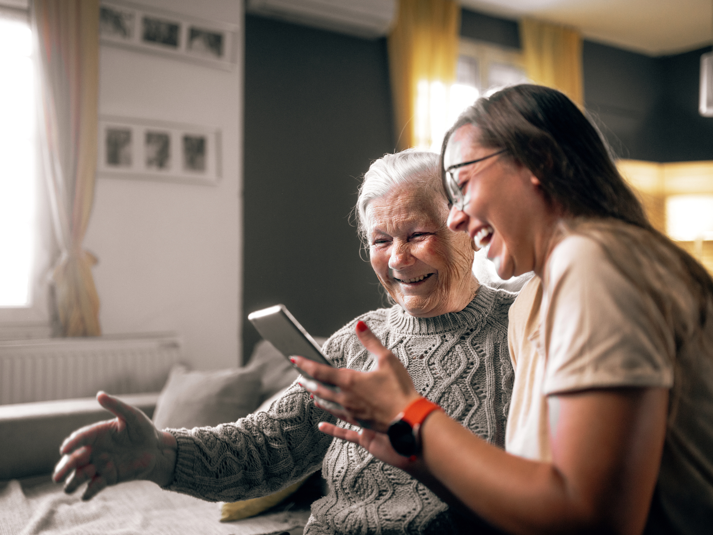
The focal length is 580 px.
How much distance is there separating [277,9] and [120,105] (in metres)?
1.25

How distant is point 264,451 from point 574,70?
5.22 m

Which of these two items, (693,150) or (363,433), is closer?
(363,433)

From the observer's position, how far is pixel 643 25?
5443mm

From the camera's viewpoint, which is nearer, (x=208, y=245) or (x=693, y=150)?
(x=208, y=245)

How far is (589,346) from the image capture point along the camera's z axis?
607 mm

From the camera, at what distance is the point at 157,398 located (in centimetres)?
270

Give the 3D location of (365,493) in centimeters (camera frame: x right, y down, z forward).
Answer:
(2, 43, 112)

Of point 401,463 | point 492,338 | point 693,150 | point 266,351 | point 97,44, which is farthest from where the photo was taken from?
point 693,150

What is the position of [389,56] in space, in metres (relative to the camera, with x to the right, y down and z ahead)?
(0.26, -1.65, 4.55)

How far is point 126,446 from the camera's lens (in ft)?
3.23

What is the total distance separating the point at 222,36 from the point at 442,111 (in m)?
1.79

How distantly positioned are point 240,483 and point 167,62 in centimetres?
316

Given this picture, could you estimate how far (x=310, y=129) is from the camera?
4.22m

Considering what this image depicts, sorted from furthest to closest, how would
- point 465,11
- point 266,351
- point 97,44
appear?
1. point 465,11
2. point 97,44
3. point 266,351

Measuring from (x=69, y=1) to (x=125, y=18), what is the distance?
315 millimetres

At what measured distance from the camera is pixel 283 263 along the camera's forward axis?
4.11 metres

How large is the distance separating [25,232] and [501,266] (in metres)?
3.32

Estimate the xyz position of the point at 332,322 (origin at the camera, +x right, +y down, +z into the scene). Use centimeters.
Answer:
(-18, 41, 430)

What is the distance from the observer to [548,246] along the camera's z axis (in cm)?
76

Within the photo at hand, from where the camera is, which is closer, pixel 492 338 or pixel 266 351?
pixel 492 338

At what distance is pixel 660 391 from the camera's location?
2.00ft

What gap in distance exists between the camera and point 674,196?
5801 millimetres
